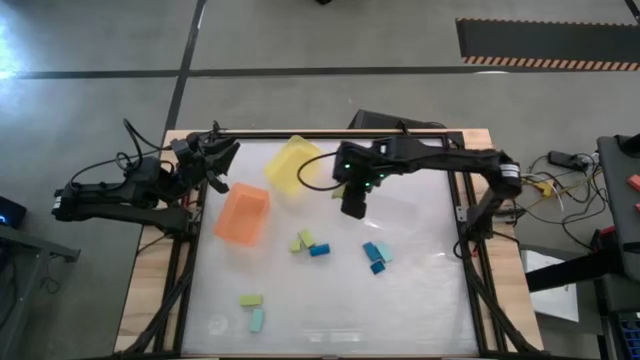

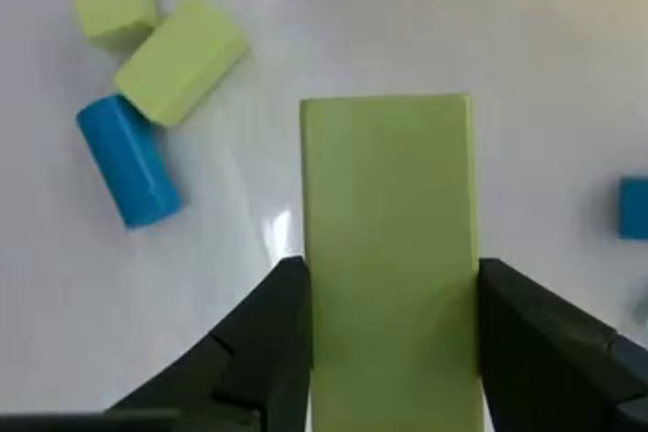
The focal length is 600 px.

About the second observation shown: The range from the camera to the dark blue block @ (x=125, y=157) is 28.6 centimeters.
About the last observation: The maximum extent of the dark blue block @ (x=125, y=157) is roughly 6.5 centimeters.
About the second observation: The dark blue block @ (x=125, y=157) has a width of 2.9 centimeters.
